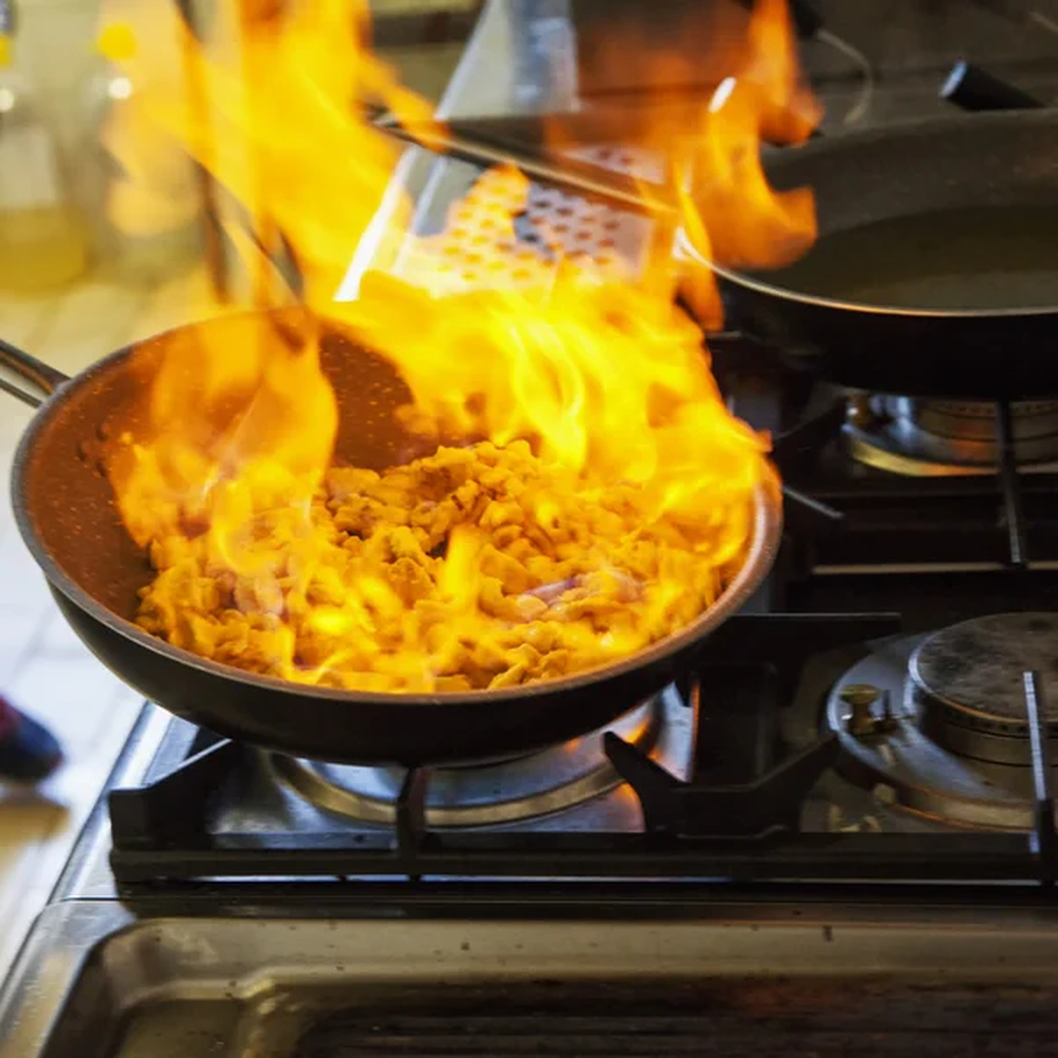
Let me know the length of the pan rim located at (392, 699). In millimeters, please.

close to 255 mm

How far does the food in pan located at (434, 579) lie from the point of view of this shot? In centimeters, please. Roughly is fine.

92 cm, roughly.

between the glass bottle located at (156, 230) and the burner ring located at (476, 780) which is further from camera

The glass bottle.

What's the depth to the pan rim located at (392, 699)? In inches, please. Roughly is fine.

That's 31 in.

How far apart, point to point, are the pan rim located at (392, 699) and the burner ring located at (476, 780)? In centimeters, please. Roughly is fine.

13 cm

